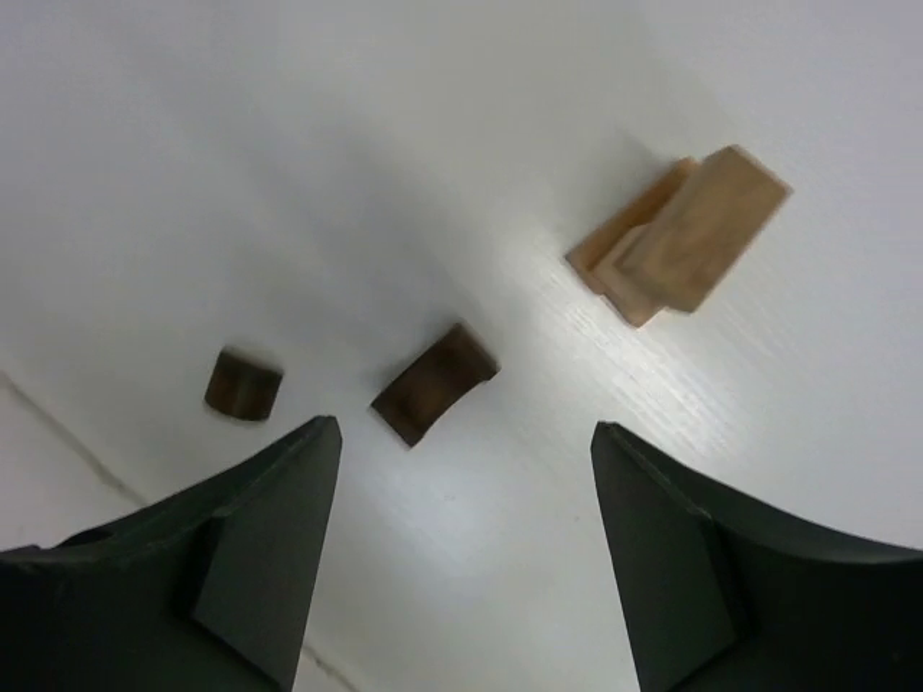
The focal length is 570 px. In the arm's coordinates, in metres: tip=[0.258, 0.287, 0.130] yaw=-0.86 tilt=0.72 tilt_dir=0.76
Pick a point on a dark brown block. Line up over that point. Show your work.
Dark brown block: at (456, 364)
Spot straight below the gripper: (475, 363)
Gap right in the picture: about -0.008 m
Gap up in the picture: about -0.001 m
Picture right, in the arm's axes = (cos(yaw), sin(yaw)) = (cos(-0.86), sin(-0.86)) = (0.652, -0.758)
Picture up, in the arm's axes = (-sin(yaw), cos(yaw)) = (0.758, 0.652)
Move = gap right * picture right + gap up * picture up = -0.008 * (0.652, -0.758) + (-0.001) * (0.758, 0.652) = (-0.006, 0.005) m
Goal = tip + move = (0.258, 0.287) + (-0.006, 0.005) = (0.252, 0.292) m
Length of the move = sqrt((-0.006)^2 + 0.005^2) = 0.008 m
Lined up already (within 0.02 m)? 0.008 < 0.02, so yes
